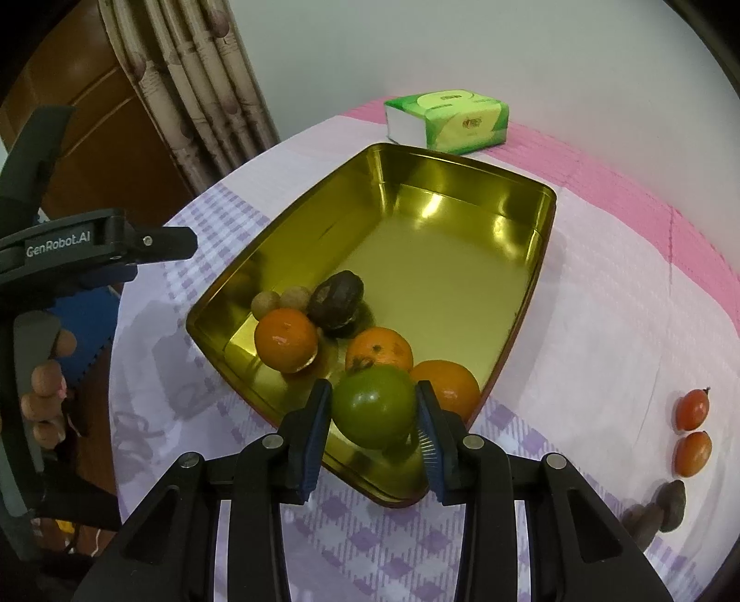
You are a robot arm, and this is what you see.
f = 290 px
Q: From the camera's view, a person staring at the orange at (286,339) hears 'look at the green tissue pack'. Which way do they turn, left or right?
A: right
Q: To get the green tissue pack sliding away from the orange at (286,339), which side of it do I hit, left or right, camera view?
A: left
